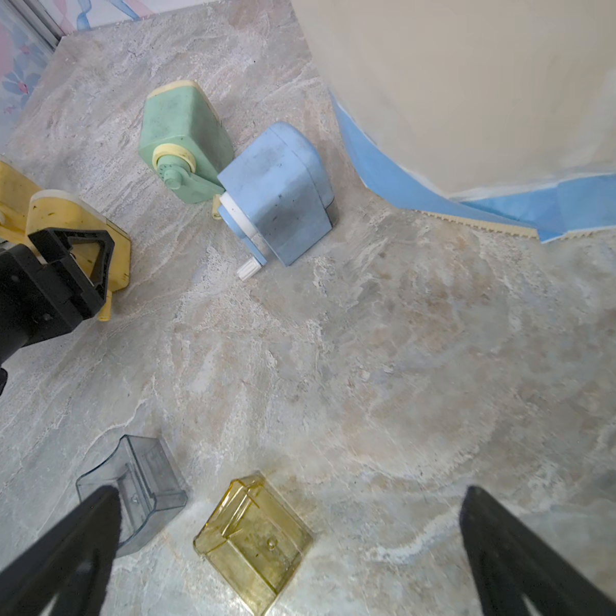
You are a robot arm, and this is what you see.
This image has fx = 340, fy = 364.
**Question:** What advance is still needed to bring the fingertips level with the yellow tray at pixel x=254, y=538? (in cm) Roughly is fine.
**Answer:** I'd say 8 cm.

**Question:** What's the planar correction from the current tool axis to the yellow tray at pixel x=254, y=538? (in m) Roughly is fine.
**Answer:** The in-plane displacement from the gripper axis to the yellow tray at pixel x=254, y=538 amounts to 0.03 m left and 0.15 m down.

